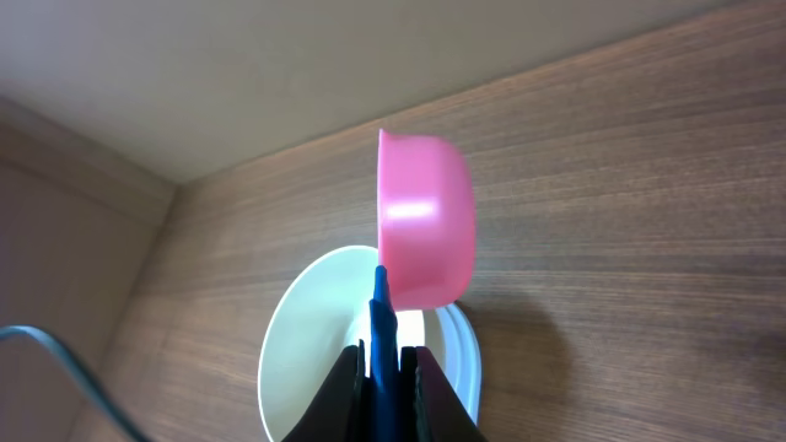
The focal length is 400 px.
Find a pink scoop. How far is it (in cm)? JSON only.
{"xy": [424, 183], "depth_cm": 13.3}
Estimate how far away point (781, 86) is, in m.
0.282
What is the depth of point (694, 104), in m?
0.313
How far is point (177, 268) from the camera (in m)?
0.782
